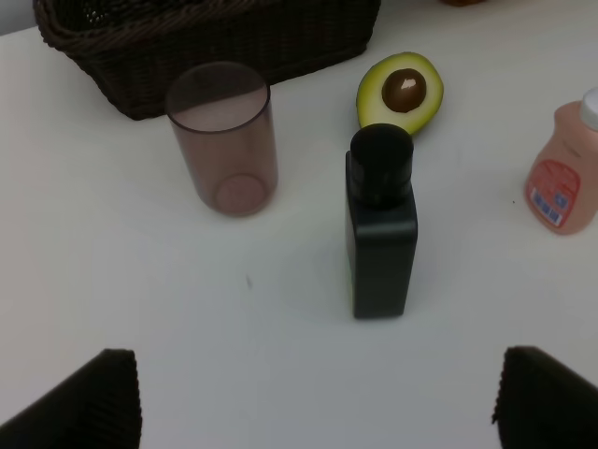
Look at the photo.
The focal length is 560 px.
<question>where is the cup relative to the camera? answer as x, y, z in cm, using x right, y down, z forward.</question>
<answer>(-5.0, -5.4, 34.7)</answer>
